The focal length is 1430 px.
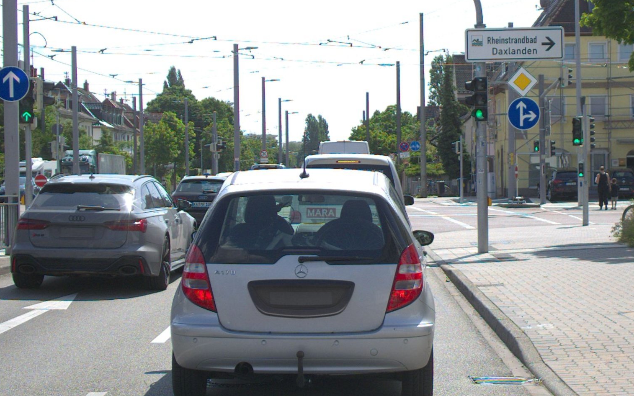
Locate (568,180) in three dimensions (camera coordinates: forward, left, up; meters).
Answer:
(72.11, -12.70, 0.90)

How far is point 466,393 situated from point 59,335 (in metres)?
4.77

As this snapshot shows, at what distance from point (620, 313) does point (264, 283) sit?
6421 millimetres

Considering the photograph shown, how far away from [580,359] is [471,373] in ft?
3.17

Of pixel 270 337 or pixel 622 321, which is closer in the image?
pixel 270 337

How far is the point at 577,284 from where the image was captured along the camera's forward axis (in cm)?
1785

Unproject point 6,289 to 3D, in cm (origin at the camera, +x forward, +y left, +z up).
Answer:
(1798, 388, -114)

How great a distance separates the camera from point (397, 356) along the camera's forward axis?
29.0 ft

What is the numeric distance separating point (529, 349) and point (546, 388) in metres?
1.65

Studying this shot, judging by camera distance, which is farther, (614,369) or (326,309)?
(614,369)

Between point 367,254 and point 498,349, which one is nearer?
point 367,254

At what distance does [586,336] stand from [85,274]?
23.6ft

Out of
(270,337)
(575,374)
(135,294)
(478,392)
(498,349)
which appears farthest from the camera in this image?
(135,294)

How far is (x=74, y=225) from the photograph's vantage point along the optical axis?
17.2 m

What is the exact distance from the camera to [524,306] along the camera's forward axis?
1529 centimetres

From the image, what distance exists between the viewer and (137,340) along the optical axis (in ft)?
43.3

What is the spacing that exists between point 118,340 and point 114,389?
9.78 ft

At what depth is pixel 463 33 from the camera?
26.3 m

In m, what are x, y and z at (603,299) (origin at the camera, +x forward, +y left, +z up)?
(15.98, -3.20, -1.12)

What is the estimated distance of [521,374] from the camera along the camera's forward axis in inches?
445

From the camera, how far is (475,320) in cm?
1530

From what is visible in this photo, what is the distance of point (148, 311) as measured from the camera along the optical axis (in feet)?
51.7

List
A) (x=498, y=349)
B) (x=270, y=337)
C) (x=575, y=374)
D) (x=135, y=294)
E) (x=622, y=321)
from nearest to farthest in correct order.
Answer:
(x=270, y=337), (x=575, y=374), (x=498, y=349), (x=622, y=321), (x=135, y=294)
